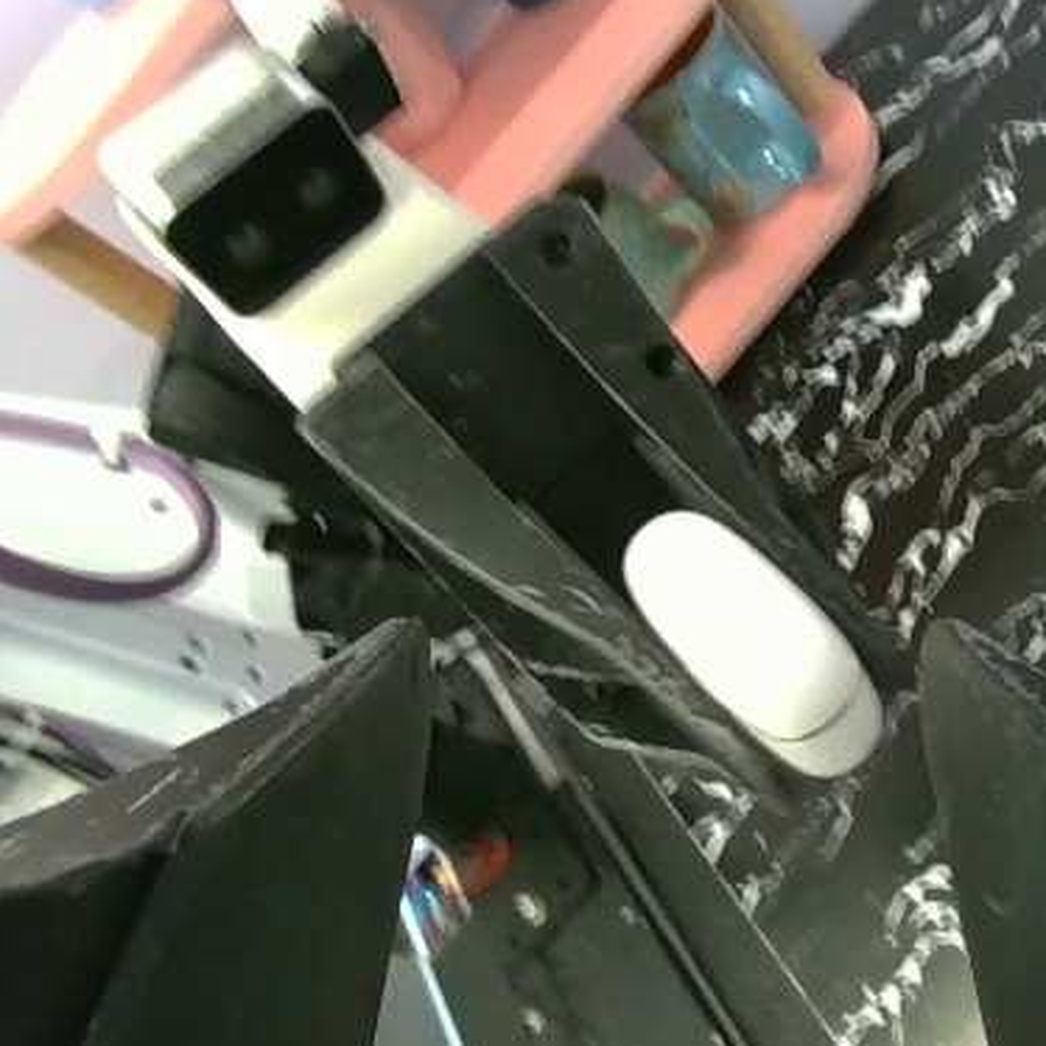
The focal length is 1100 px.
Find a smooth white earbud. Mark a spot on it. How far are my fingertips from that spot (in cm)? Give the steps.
Where the fingertips would meet: at (666, 636), depth ≈ 14.9 cm
Smooth white earbud: at (764, 650), depth ≈ 18.3 cm
Forward = object depth - fingertip depth = 18.3 - 14.9 = 3.4 cm
Right of the fingertips ≈ 1.6 cm
Down from the fingertips ≈ 0.7 cm
Distance = sqrt(forward^2 + right^2 + down^2) = sqrt(3.4^2 + 1.6^2 + 0.7^2) = 3.8 cm
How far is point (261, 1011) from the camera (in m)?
0.088
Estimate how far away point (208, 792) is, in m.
0.086
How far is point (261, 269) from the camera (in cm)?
22.4
